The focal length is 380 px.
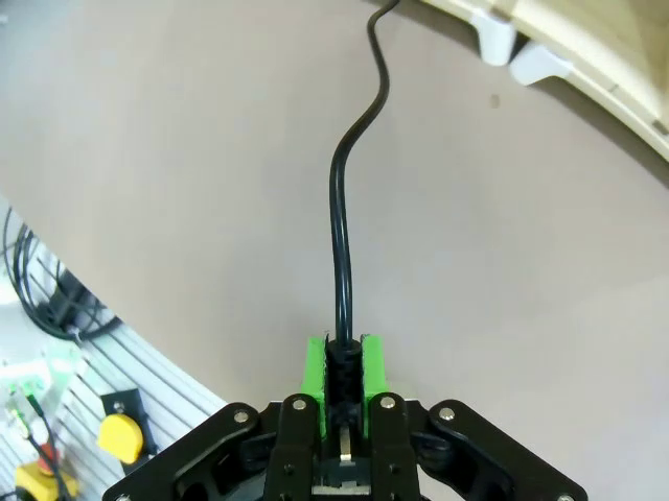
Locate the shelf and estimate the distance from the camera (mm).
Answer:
(627, 63), 252 mm

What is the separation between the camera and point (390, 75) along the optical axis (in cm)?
32.7

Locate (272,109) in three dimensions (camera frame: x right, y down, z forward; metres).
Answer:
(-0.058, -0.137, 0.326)

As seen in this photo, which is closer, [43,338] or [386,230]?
[386,230]

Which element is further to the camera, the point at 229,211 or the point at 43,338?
the point at 43,338

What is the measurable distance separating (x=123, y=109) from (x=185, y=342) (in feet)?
0.829

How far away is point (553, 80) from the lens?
32.1 cm

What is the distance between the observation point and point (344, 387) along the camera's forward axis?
131 mm

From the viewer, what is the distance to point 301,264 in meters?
0.302

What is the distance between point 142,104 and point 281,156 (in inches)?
6.67

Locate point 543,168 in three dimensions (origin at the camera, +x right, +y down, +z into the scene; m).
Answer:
(0.192, -0.083, 0.307)

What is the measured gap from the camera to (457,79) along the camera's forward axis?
324 mm

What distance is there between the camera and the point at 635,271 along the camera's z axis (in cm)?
28.8

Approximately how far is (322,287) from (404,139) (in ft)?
0.479

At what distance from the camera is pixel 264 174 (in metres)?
0.316

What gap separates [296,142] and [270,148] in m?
0.024

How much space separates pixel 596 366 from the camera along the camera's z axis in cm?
27.7

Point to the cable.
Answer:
[341, 209]

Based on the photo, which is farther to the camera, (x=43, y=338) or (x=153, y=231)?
(x=43, y=338)
